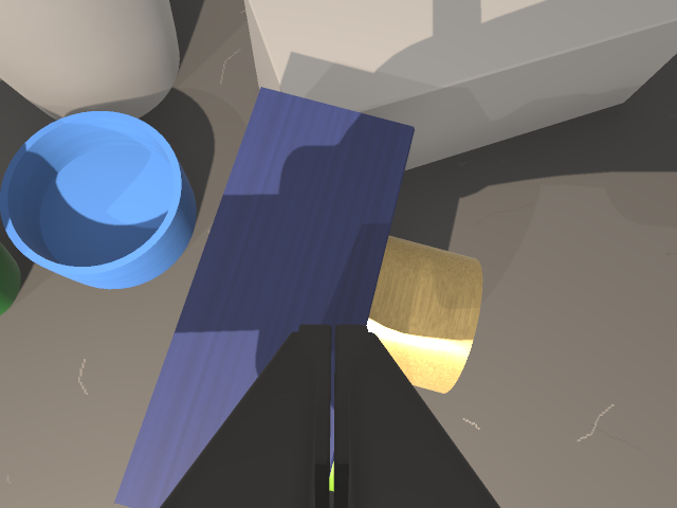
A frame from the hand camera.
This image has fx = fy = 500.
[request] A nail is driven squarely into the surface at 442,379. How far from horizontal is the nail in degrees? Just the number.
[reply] 29
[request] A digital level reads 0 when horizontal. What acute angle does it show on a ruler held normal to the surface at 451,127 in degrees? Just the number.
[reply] 0
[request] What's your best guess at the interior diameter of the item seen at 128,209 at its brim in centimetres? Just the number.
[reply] 6.3
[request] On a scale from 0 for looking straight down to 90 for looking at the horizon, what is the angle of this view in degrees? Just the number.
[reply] 16
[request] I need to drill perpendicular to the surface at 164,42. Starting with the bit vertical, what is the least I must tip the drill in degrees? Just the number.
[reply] 85
